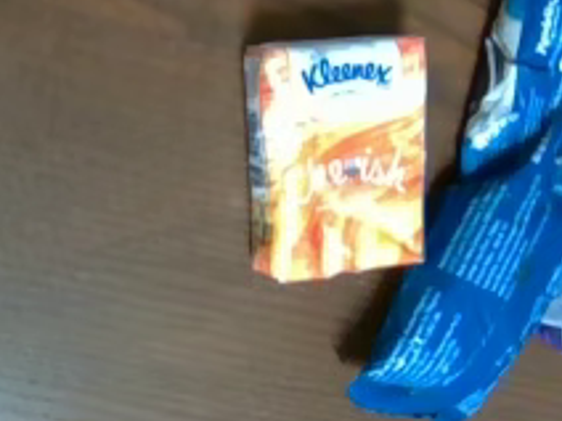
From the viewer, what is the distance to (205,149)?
292 mm

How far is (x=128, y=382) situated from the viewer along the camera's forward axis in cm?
29.5

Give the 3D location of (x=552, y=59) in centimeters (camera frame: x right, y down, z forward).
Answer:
(8.3, -4.8, 30.4)

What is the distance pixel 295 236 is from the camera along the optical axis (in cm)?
27.9

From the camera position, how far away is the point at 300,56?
10.54 inches

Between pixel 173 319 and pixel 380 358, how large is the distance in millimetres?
71

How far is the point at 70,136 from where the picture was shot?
0.895 ft

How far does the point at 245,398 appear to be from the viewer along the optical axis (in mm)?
314

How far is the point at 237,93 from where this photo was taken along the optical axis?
29.4 cm

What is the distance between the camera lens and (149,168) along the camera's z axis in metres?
0.28

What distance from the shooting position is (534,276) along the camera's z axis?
0.31m

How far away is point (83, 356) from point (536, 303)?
153mm

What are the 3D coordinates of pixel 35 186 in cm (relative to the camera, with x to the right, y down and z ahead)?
(-7.9, -0.8, 27.0)

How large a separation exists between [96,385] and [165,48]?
0.380 feet

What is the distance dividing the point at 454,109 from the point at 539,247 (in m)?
0.06

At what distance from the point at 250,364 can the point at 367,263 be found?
58 mm

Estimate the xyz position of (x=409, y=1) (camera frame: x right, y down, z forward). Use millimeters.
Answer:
(41, -71, 313)
